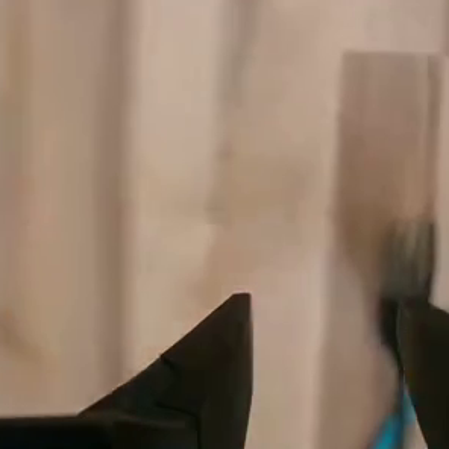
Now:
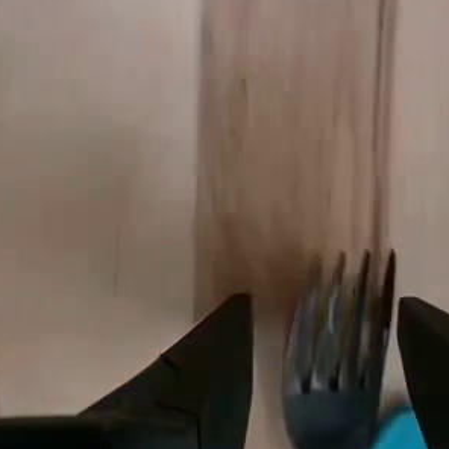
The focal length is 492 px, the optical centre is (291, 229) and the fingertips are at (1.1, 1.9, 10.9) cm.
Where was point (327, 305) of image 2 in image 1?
[399, 251]
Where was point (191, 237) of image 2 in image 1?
[329, 210]
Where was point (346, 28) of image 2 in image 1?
[412, 109]
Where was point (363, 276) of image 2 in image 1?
[419, 237]
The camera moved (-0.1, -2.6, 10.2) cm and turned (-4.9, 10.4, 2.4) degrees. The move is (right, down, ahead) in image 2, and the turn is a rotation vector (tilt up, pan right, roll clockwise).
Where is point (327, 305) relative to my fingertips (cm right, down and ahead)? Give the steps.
In image 1: (399, 251)
Lens distortion: small
Corrected for the turn = (399, 251) rotated by (4.9, -10.4, -2.4) degrees = (308, 206)
Shift in y = 206 - 305 = -99 px
Pixels from centre = 206 - 229 = -23 px
Depth = (focal length * move down - pixels from centre * move ahead) / shift = (492 * (-2.6) - (-23) * 10.2) / (-99) = (-1279.2 - (-234.6)) / (-99) = -1044.6 / (-99) = 10.6 cm
Right of the camera = (x - centre x) * depth / focal length = (327 - 291) * 10.6 / 492 = 0.8 cm
Down from the camera = (y - centre y) * depth / focal length = (305 - 229) * 10.6 / 492 = 1.6 cm
From the fingertips = (right, down, depth) - fingertips = (0.8, 1.6, 10.6) - (1.1, 1.9, 10.9) = (-0.3, -0.3, -0.3) cm
Would the fingertips close on that exact spot? yes
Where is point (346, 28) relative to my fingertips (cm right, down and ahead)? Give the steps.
In image 1: (412, 109)
Lens distortion: small
Corrected for the turn = (412, 109) rotated by (4.9, -10.4, -2.4) degrees = (316, 64)
Shift in y = 64 - 28 = 36 px
Pixels from centre = 64 - 229 = -165 px
Depth = (focal length * move down - pixels from centre * move ahead) / shift = (492 * (-2.6) - (-165) * 10.2) / 36 = (-1279.2 - (-1683)) / 36 = 403.8 / 36 = 11.2 cm
Right of the camera = (x - centre x) * depth / focal length = (346 - 291) * 11.2 / 492 = 1.3 cm
Down from the camera = (y - centre y) * depth / focal length = (28 - 229) * 11.2 / 492 = -4.6 cm
From the fingertips = (right, down, depth) - fingertips = (1.3, -4.6, 11.2) - (1.1, 1.9, 10.9) = (0.2, -6.5, 0.3) cm
Would the fingertips close on that exact spot? no
